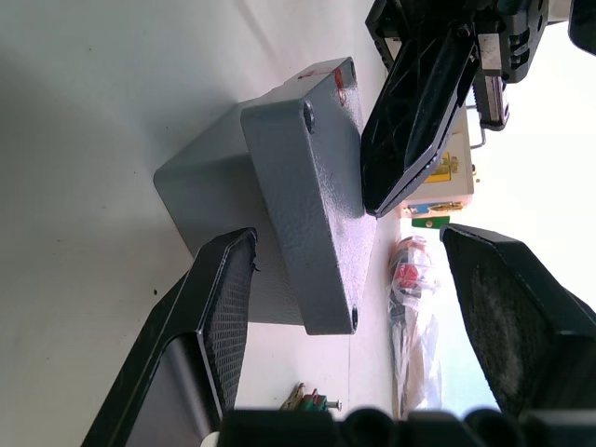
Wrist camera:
Range to the spot at pixel 377,153? [inches]
=> 5.1 inches.
What depth would a depth sensor at the camera report for the spot at pixel 193,101? [inches]
=> 5.8 inches.
What is the distance between the camera and the spot at pixel 47,63? [inches]
=> 3.6 inches.
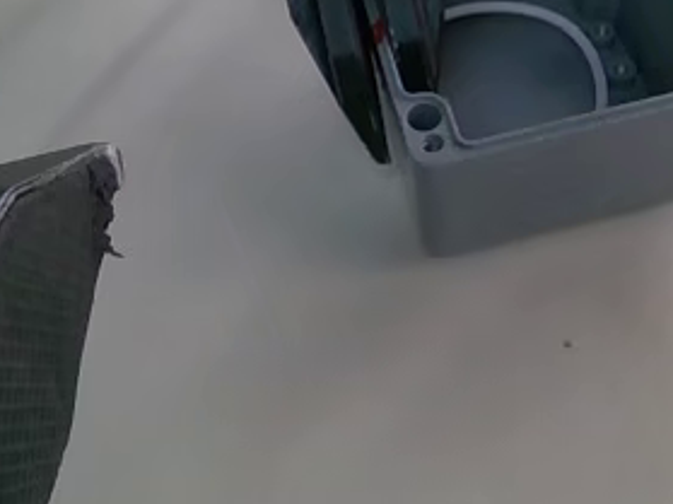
Range to the spot at pixel 616,61? [inches]
=> 9.6 inches.
What depth would a depth sensor at the camera report for the spot at pixel 90,85? [inches]
=> 11.4 inches.
What is the distance between the camera and the spot at pixel 6,379? [inches]
=> 3.0 inches.
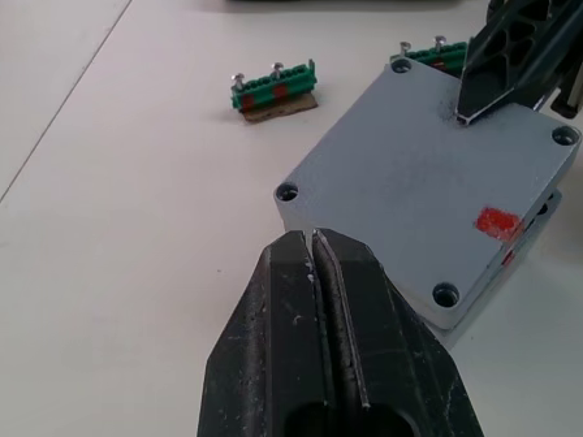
Range to the spot at pixel 414,91? [inches]
=> 7.5 inches.
What depth would a depth sensor at the camera report for the spot at pixel 51,180? [inches]
=> 10.6 inches.
What is the distance between the camera and the spot at pixel 117,86? [inches]
=> 12.3 inches.
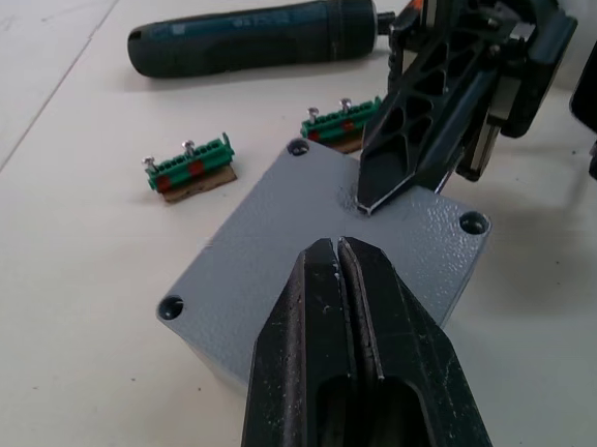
Range to the spot at pixel 520,132? [inches]
=> 6.1 inches.
What depth would a depth sensor at the camera report for the spot at pixel 82,98? [inches]
=> 11.4 inches.
What is the distance between the camera and the spot at pixel 468,50? [inches]
=> 5.4 inches.
